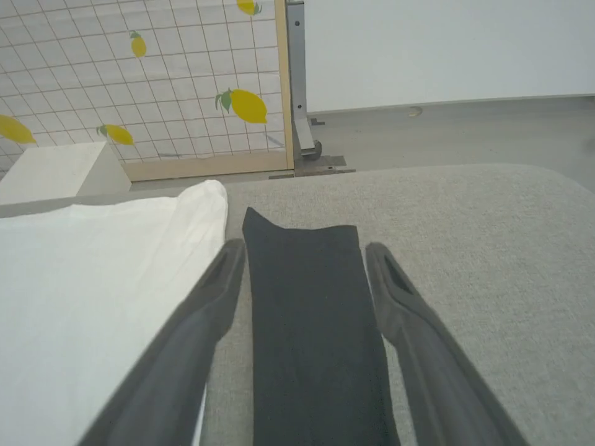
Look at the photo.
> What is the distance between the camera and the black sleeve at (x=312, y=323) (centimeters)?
20.0 cm
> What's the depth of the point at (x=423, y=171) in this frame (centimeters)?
33.6 cm
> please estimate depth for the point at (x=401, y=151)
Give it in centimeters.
92.4 cm
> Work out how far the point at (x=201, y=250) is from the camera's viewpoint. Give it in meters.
0.247 m
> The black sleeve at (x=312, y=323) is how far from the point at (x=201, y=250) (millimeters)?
109 mm
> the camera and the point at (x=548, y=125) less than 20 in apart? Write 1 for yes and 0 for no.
0
